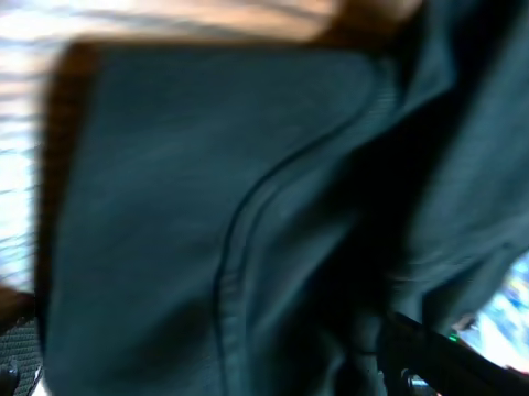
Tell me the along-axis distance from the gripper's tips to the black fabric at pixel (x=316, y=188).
Roughly 3.6 cm ahead of the tips.
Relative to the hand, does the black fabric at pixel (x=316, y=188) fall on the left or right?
I'd say right.
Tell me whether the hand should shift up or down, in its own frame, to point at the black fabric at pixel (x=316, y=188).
Move up.
